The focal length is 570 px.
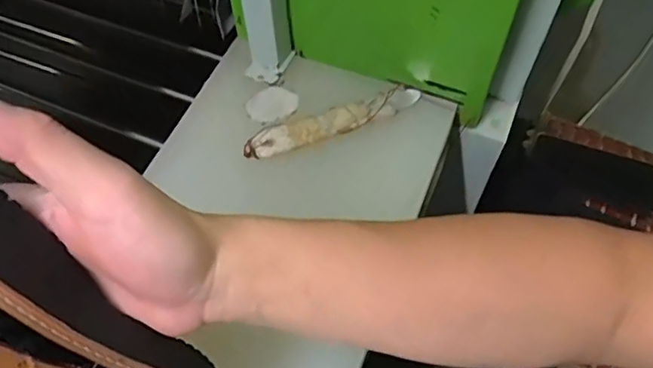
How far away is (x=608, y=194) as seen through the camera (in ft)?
2.340

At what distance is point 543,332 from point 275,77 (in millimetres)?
351

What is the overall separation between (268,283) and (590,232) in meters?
0.192

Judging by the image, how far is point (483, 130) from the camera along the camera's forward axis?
1.868ft

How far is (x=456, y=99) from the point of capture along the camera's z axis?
1.777ft

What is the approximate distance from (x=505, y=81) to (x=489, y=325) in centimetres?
31.3

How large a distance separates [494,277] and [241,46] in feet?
1.270

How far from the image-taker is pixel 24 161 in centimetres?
21.8

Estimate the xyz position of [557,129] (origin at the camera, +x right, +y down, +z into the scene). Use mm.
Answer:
(317, -75, 787)

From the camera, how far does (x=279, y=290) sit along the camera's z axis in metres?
0.287

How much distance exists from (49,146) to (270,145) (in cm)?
29.9

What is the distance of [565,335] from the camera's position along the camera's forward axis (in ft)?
1.050

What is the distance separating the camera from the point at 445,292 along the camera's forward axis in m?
0.304

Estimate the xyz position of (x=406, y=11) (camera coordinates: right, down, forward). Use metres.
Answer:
(0.068, -0.147, 0.488)

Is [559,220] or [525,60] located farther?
[525,60]

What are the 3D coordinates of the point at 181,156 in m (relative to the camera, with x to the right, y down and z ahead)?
(-0.138, -0.026, 0.543)

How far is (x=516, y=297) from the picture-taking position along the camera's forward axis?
0.311 meters

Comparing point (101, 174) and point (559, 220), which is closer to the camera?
point (101, 174)

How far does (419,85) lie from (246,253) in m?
0.327

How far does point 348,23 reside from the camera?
527 mm

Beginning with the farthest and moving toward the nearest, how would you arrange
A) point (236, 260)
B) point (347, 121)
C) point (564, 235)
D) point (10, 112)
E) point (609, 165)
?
1. point (609, 165)
2. point (347, 121)
3. point (564, 235)
4. point (236, 260)
5. point (10, 112)

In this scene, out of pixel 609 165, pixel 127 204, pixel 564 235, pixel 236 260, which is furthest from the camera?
pixel 609 165

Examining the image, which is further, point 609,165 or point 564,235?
point 609,165
